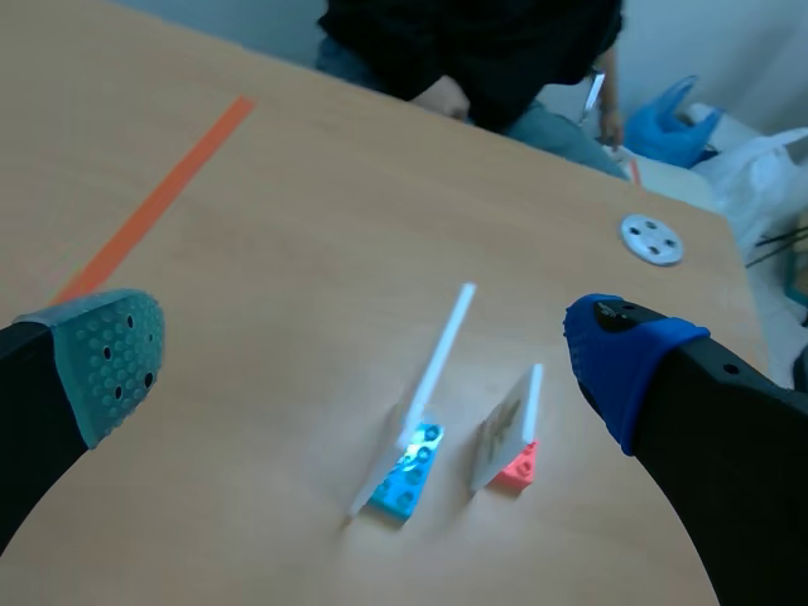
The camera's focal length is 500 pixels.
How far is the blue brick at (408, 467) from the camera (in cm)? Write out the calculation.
Real size ≈ 6.5 cm
Edge pixels: (386, 514), (431, 423)
Size in pixels = √((431 - 386)² + (514 - 423)²) = 102 px
Distance from the camera = focal length × real size / size in pixels = 500 × 6.5 / 102 = 31.9 cm
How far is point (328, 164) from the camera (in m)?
0.504
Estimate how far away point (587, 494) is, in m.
0.359
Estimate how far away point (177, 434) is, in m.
0.321
